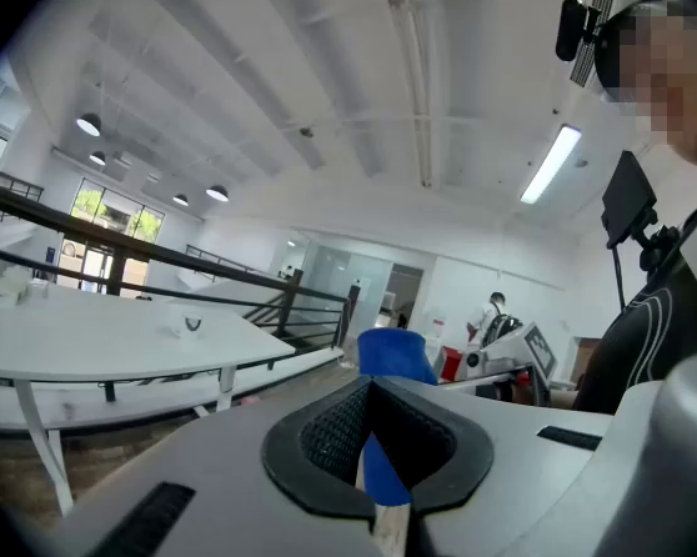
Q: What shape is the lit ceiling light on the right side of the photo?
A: It is a long, thin rectangle.
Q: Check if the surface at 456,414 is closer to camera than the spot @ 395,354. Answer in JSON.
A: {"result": true}
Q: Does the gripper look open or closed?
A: It looks slightly open
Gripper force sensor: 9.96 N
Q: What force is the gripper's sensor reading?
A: The gripper's force sensor reads 9.96 N.
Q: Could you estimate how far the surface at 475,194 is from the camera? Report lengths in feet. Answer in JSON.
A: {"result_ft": 9.6}
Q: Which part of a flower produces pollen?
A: The anther, part of the stamen
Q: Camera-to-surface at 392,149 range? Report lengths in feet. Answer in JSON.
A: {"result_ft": 9.7}
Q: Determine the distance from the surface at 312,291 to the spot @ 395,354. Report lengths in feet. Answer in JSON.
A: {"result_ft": 7.1}
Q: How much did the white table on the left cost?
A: I can't tell the table's price from a photo.
